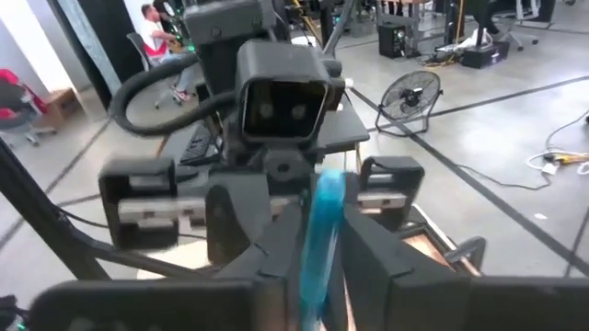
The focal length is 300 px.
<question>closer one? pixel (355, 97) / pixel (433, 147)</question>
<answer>Pixel (433, 147)</answer>
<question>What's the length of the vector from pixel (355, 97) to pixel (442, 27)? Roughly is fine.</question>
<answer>Approximately 2.4 metres</answer>
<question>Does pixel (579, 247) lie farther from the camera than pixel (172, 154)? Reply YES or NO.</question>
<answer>YES</answer>
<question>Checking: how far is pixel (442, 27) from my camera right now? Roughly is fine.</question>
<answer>Approximately 4.8 metres</answer>
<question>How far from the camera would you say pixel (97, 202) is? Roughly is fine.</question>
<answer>Approximately 2.7 metres</answer>
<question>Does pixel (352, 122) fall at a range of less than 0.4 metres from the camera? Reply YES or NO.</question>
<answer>NO</answer>
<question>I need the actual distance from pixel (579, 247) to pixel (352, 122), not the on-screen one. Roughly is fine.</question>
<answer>Approximately 1.6 metres</answer>
